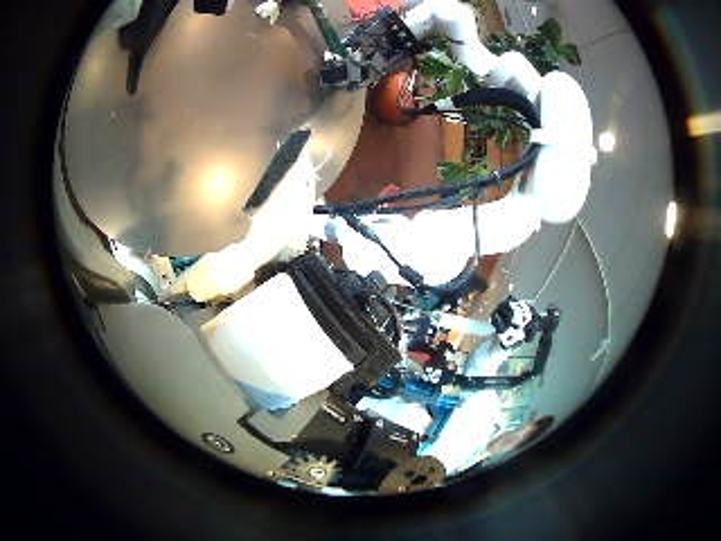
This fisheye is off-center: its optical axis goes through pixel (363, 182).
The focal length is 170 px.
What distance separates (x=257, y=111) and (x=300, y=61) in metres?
0.179

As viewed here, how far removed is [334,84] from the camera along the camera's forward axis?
0.367m

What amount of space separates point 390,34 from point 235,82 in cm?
36.3

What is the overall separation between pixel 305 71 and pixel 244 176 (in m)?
0.295

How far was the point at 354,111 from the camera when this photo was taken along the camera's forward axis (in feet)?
1.777

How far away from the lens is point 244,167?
279 mm

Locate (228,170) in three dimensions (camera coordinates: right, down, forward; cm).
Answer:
(-24.2, -2.4, 25.5)

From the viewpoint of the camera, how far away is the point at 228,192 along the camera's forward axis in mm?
257

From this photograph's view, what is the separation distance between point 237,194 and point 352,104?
430mm

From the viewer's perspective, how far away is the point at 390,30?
0.314 meters

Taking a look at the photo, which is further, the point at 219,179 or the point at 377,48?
the point at 377,48

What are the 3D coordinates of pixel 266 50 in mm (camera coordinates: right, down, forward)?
(-210, -288, 276)

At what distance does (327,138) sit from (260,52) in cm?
27.1

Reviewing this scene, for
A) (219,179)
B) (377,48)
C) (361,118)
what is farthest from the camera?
(361,118)

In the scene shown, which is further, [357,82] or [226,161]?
[357,82]

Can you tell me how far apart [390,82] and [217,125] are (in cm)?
190.7

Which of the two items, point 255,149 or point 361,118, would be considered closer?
point 255,149

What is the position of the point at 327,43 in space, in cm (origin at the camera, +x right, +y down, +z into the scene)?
(-9.9, -38.8, 38.4)

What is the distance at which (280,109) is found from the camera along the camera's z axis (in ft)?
1.081

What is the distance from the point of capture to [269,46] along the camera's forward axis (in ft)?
0.910

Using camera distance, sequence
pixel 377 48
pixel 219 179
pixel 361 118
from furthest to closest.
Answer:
pixel 361 118, pixel 377 48, pixel 219 179

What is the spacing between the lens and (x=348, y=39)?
35.6 centimetres

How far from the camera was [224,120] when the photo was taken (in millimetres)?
237
